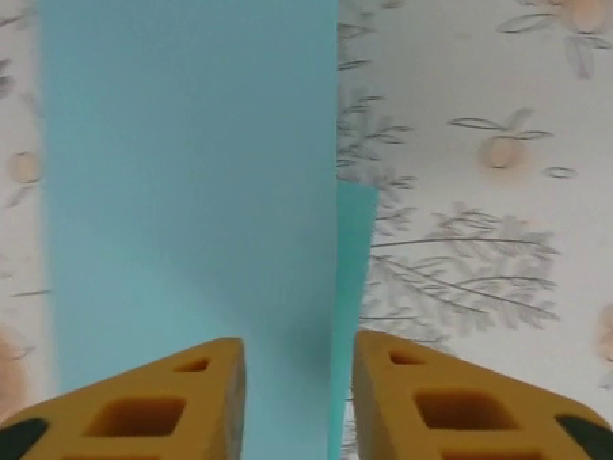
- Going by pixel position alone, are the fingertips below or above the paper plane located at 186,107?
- Below.
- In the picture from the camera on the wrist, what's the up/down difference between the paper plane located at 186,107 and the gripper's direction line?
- Up by 2.3 cm.
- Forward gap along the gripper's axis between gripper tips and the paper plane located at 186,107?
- 6.6 cm.
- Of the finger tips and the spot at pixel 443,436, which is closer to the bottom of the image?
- The spot at pixel 443,436.
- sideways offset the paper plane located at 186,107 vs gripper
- Left by 3.0 cm.
